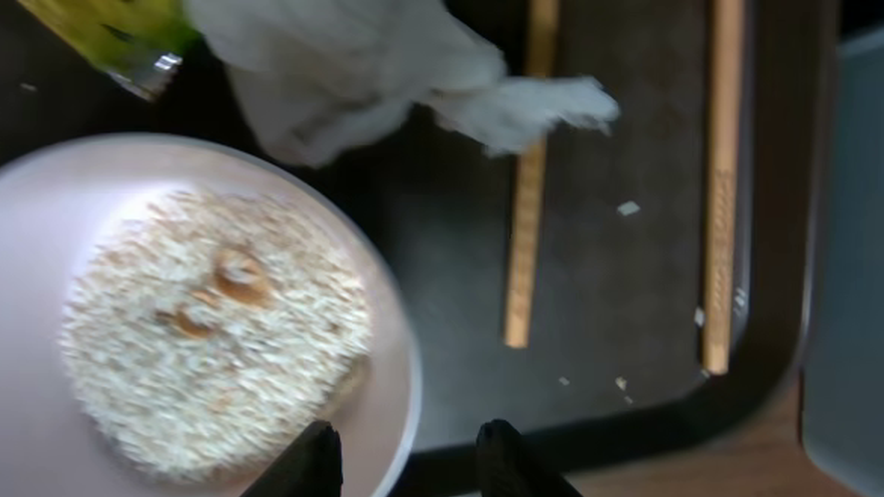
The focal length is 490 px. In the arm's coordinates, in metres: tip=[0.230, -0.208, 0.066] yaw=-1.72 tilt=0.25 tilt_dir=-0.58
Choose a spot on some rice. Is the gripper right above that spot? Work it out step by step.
Rice: pixel (207, 369)
Spot straight below the gripper: (382, 346)
Gap right in the image ≈ -0.052 m
Gap up in the image ≈ -0.008 m
Image right, in the arm's axes = (cos(yaw), sin(yaw)) = (cos(-1.72), sin(-1.72)) = (-0.149, -0.989)
Image up, in the arm's axes = (-sin(yaw), cos(yaw)) = (0.989, -0.149)
Move = gap right · image right + gap up · image up = -0.052 · (-0.149, -0.989) + (-0.008) · (0.989, -0.149) = (0.000, 0.053) m
Goal = tip + move = (0.230, -0.208) + (0.000, 0.053) = (0.230, -0.155) m
Distance to move = √(0.000² + 0.053²) = 0.053 m
Lined up (within 0.02 m)? 0.053 ≥ 0.02, so no
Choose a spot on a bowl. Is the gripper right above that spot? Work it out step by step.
Bowl: pixel (26, 463)
Spot straight below the gripper: (382, 346)
Gap right in the image ≈ -0.101 m
Gap up in the image ≈ -0.029 m
Image right, in the arm's axes = (cos(yaw), sin(yaw)) = (cos(-1.72), sin(-1.72)) = (-0.149, -0.989)
Image up, in the arm's axes = (-sin(yaw), cos(yaw)) = (0.989, -0.149)
Move = gap right · image right + gap up · image up = -0.101 · (-0.149, -0.989) + (-0.029) · (0.989, -0.149) = (-0.014, 0.104) m
Goal = tip + move = (0.230, -0.208) + (-0.014, 0.104) = (0.216, -0.104) m
Distance to move = √((-0.014)² + 0.104²) = 0.105 m
Lined up (within 0.02 m)? 0.105 ≥ 0.02, so no
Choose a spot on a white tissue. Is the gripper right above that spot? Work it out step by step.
White tissue: pixel (334, 61)
Spot straight below the gripper: (382, 346)
Gap right in the image ≈ -0.012 m
Gap up in the image ≈ 0.078 m
Image right, in the arm's axes = (cos(yaw), sin(yaw)) = (cos(-1.72), sin(-1.72)) = (-0.149, -0.989)
Image up, in the arm's axes = (-sin(yaw), cos(yaw)) = (0.989, -0.149)
Move = gap right · image right + gap up · image up = -0.012 · (-0.149, -0.989) + 0.078 · (0.989, -0.149) = (0.079, 0.000) m
Goal = tip + move = (0.230, -0.208) + (0.079, 0.000) = (0.309, -0.208) m
Distance to move = √(0.079² + 0.000²) = 0.079 m
Lined up (within 0.02 m)? 0.079 ≥ 0.02, so no
